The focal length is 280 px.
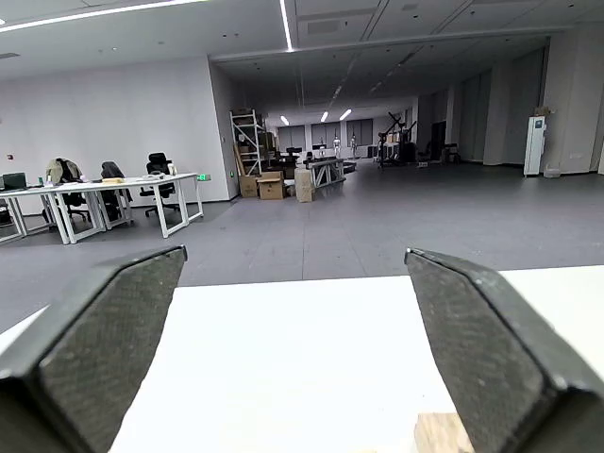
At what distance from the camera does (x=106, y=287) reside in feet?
0.20

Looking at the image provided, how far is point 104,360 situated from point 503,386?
83 millimetres

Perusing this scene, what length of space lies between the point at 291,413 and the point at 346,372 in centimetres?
7.0

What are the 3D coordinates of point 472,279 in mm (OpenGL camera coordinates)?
(37, -8, -62)

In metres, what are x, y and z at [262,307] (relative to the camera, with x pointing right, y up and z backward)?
(-0.057, -0.097, -0.419)

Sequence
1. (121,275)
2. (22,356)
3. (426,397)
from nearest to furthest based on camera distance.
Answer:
(22,356), (121,275), (426,397)

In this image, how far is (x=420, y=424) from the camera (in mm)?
204

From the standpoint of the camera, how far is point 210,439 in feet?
0.77

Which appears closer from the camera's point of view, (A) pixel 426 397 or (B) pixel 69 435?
(B) pixel 69 435

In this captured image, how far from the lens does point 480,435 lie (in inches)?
2.50

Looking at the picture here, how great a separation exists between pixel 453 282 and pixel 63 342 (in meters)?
0.08

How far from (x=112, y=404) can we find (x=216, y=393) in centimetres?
24.7

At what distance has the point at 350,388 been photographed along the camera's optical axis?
10.64 inches

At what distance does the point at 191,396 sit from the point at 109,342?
25.9 cm

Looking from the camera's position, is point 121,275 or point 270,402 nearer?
point 121,275

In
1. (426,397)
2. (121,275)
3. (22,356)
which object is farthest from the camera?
(426,397)

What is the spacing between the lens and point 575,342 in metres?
0.30

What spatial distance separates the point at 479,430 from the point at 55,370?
86mm

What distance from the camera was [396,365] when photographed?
0.960ft

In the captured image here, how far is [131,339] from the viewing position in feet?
0.22

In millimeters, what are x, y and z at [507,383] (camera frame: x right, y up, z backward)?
(41, -28, -57)

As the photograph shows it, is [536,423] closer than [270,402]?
Yes

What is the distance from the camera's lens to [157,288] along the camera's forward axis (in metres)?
0.08
